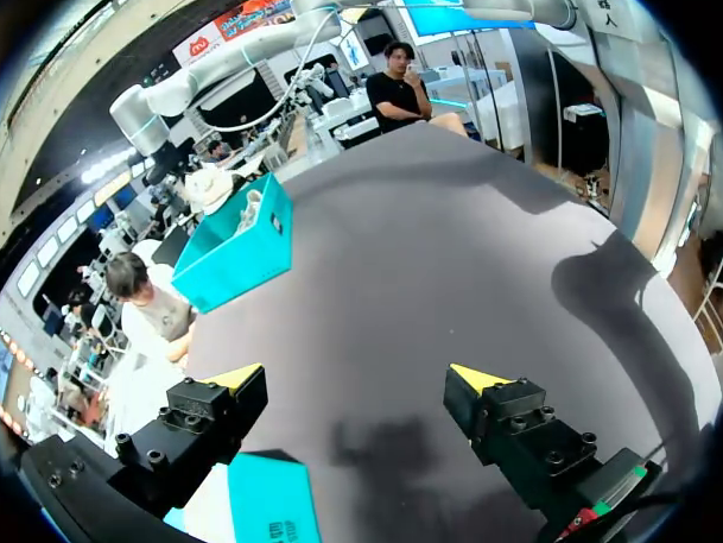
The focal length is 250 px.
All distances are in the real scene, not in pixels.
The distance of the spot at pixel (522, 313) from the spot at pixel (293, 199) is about 79.3 centimetres.
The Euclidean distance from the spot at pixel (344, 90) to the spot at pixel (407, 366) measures 372.6 centimetres.
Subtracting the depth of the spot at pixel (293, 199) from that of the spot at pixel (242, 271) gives -32.0 centimetres.
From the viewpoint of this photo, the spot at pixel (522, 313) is 29.0 centimetres away.
